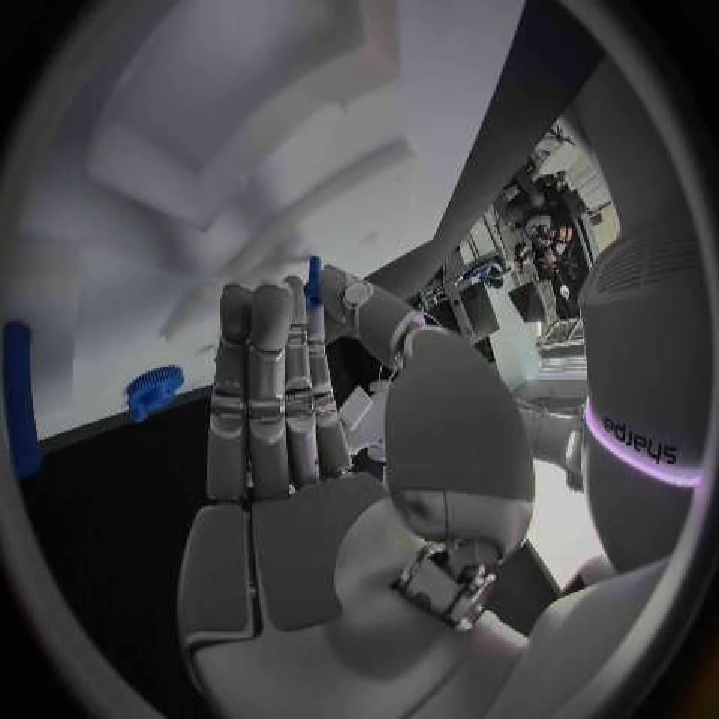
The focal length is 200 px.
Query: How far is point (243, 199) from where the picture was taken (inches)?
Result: About 2.5 inches.
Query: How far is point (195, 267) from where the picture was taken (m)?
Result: About 0.077 metres.
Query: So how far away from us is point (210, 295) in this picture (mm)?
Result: About 104 millimetres.
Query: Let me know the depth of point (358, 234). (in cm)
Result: About 13.5 centimetres.
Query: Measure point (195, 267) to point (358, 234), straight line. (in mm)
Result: About 107 millimetres.
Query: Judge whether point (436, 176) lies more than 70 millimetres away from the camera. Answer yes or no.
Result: Yes.
